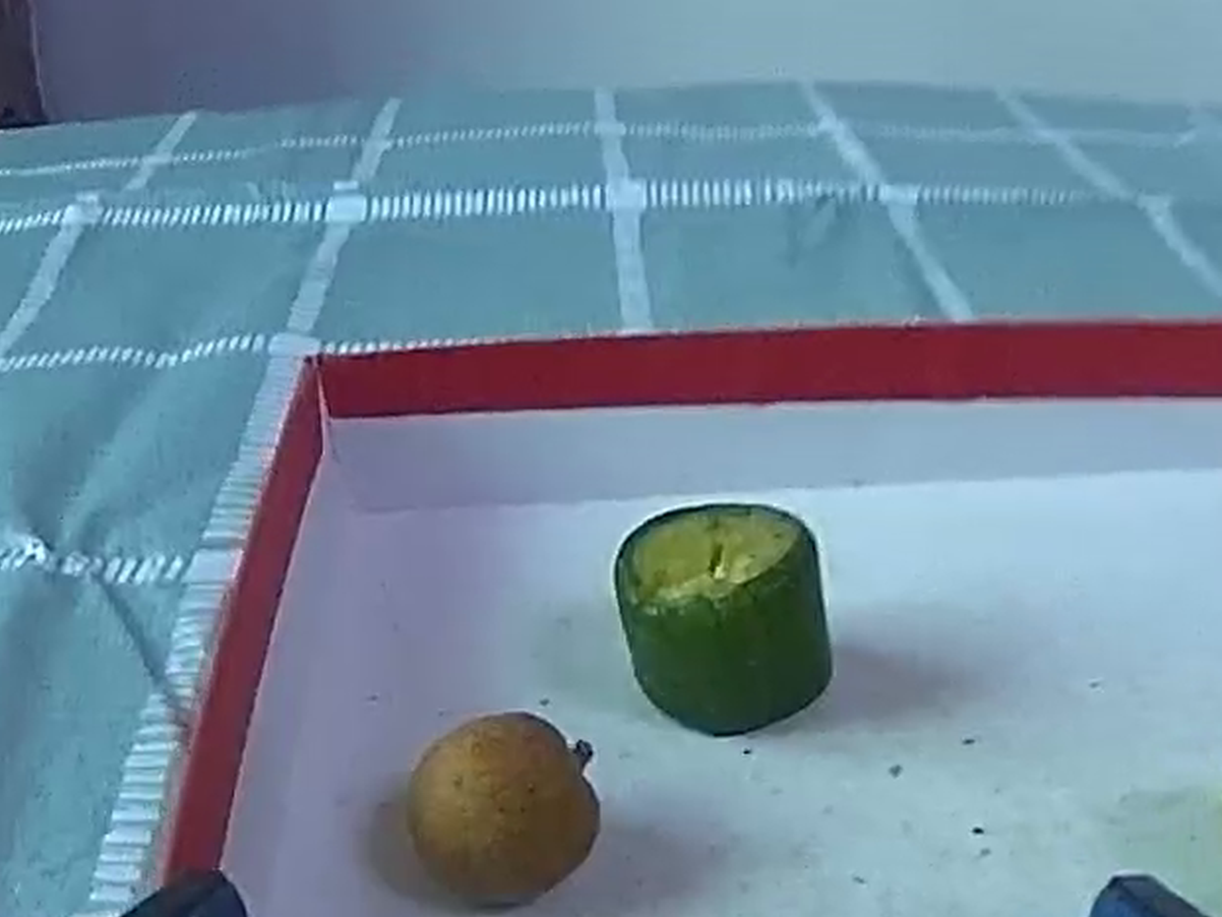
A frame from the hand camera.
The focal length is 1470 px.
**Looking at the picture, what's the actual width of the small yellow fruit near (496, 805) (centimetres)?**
3 cm.

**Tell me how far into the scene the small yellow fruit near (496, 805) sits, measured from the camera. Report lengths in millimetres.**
192 mm.

